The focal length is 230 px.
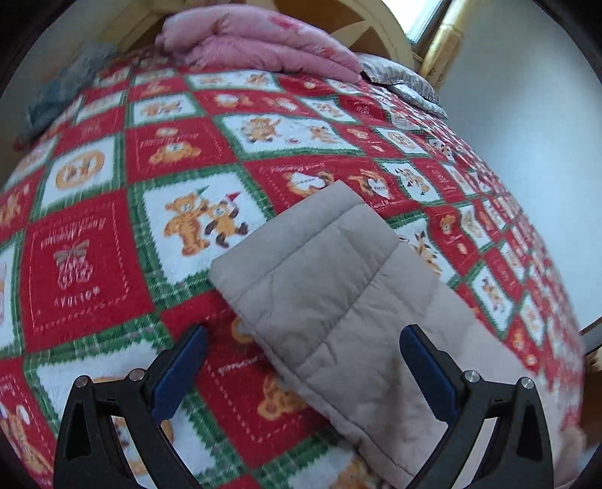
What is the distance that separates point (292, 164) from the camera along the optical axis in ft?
0.553

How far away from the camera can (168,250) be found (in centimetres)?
10.1

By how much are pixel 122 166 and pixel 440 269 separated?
25.7cm

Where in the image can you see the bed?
(94,271)

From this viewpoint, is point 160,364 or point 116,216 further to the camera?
point 116,216

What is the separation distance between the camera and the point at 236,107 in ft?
0.671

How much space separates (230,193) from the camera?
13.4 cm

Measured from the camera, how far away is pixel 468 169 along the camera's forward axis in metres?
0.385

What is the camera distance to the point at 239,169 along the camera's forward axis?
0.148 m

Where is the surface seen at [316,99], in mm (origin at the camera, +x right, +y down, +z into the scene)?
(20, -246, 297)

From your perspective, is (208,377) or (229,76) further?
(229,76)

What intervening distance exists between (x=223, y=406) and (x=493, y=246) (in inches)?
13.36

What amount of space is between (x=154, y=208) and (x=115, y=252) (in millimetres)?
35

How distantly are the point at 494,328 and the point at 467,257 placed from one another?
78mm

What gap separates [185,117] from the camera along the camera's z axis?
0.557 ft

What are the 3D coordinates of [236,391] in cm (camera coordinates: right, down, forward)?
(-2.8, 5.6, 8.2)

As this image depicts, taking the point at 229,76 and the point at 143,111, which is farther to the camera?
the point at 229,76

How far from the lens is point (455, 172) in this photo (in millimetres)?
317
